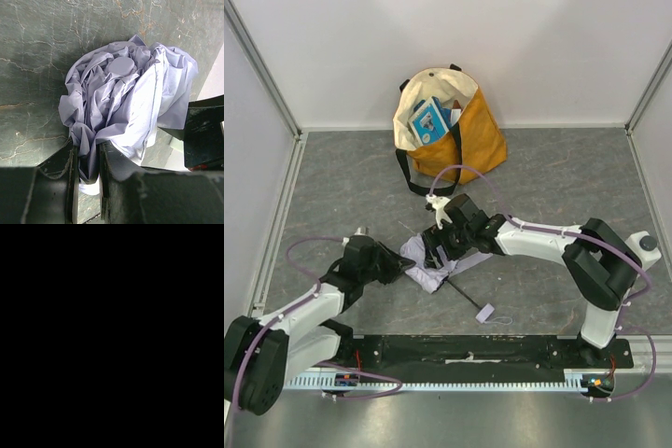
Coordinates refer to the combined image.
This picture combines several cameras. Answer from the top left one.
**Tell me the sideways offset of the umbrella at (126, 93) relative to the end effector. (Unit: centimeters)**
2.6 cm to the right

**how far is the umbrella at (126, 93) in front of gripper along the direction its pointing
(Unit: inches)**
0.4 in

